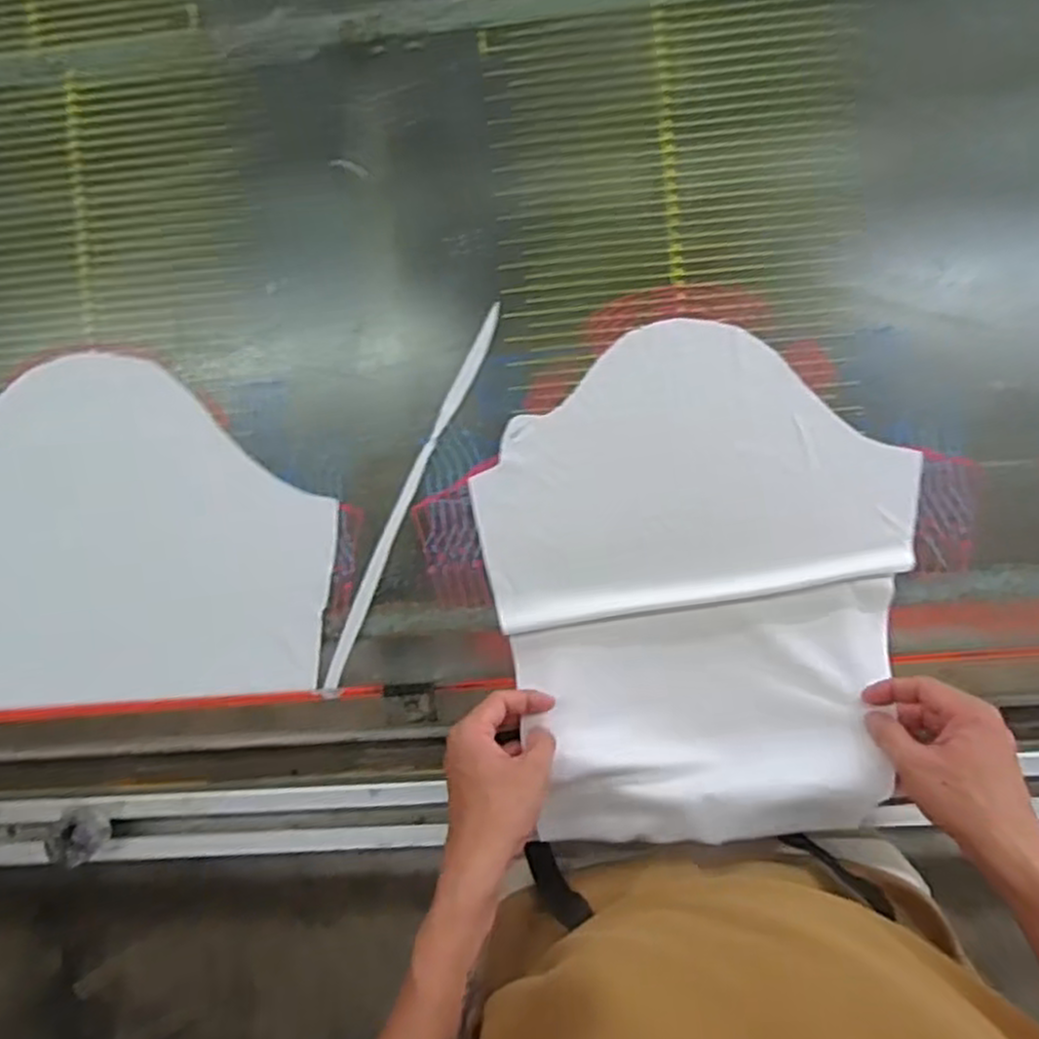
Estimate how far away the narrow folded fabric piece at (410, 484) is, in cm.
62.7
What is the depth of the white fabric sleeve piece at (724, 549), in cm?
58.7
